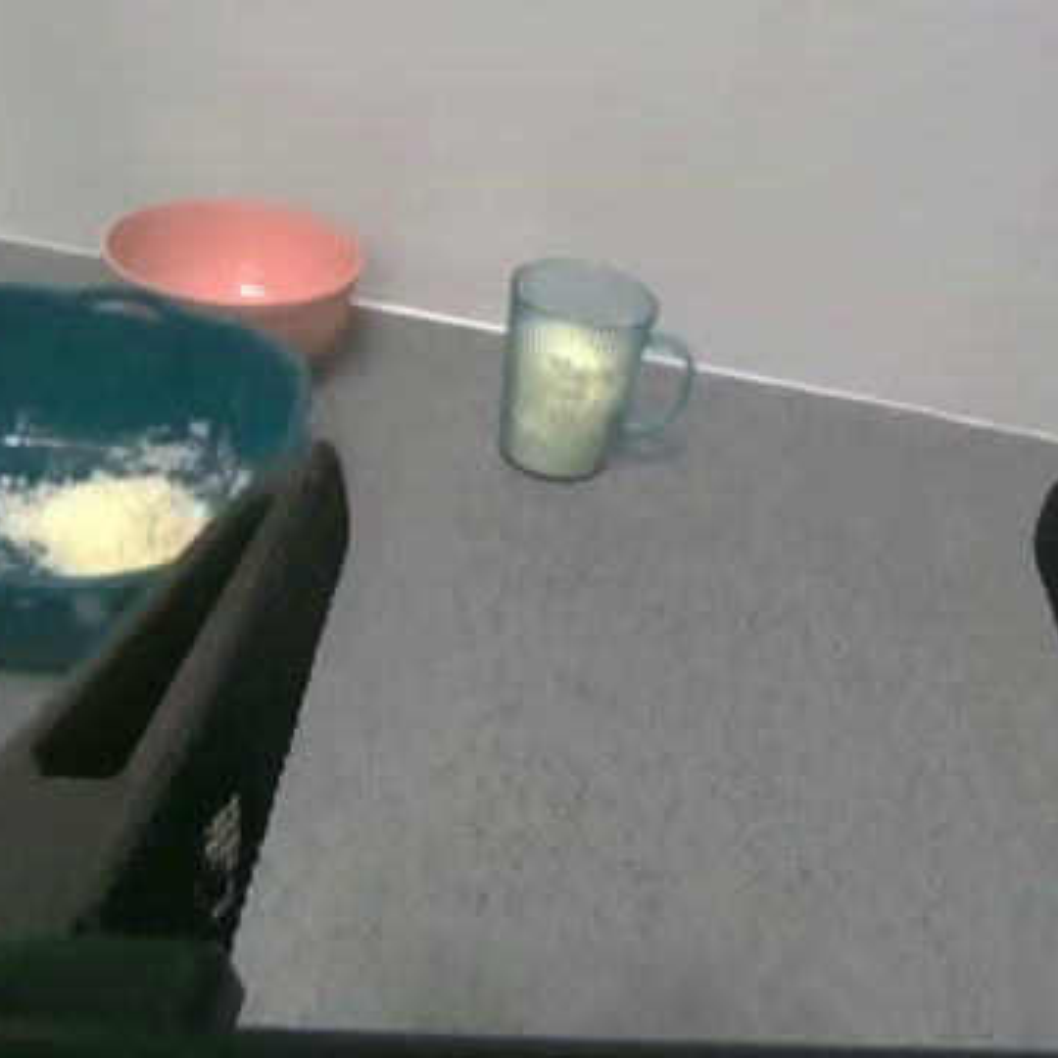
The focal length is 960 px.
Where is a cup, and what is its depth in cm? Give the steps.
Position in the image: (574, 407)
Edge pixels: (588, 474), (609, 269)
Apparent size = √((609 - 588)² + (474 - 269)²) = 206 px
Physical size ≈ 12.5 cm
Distance = focal length × physical size / apparent size = 960 × 12.5 / 206 = 58.3 cm
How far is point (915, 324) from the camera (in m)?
0.719
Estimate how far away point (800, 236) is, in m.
0.680
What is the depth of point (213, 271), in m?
0.616
